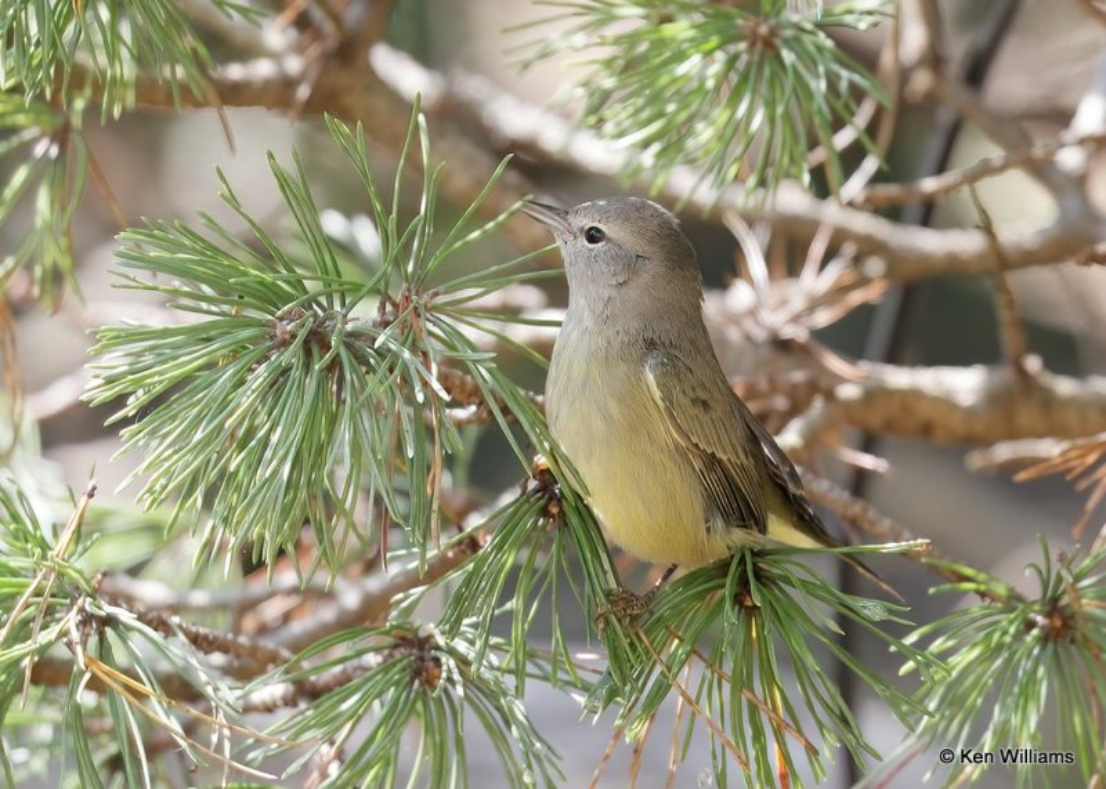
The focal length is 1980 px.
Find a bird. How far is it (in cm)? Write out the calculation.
Location: (658, 400)
Edge pixels: (575, 206), (727, 554)
Span in the image = sqrt((727 - 575)^2 + (554 - 206)^2) = 380 px
Real span ≈ 8.6 cm
Depth = focal length * real span / span in the image = 1980 * 8.6 / 380 = 44.8 cm
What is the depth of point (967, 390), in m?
0.523
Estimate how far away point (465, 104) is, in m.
0.594
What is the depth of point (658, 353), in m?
0.453
